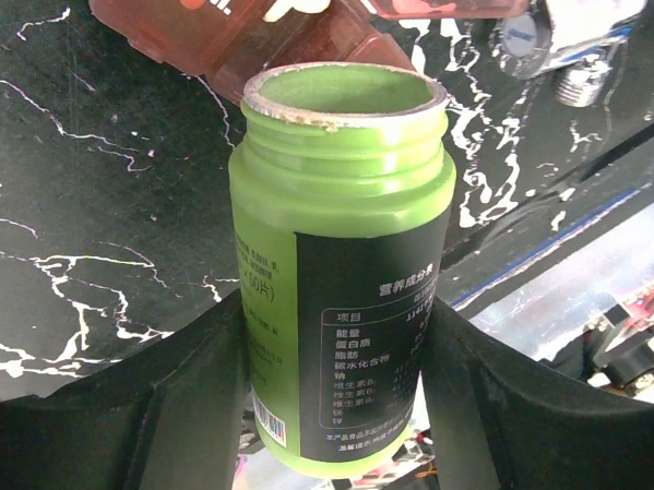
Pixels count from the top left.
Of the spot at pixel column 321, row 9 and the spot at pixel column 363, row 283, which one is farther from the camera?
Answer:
The spot at pixel column 321, row 9.
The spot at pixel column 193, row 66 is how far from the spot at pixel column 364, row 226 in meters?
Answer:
Around 0.057 m.
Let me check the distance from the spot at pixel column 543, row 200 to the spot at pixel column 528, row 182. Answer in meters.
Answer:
Around 0.038 m.
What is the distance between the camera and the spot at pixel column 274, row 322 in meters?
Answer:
Around 0.105 m.
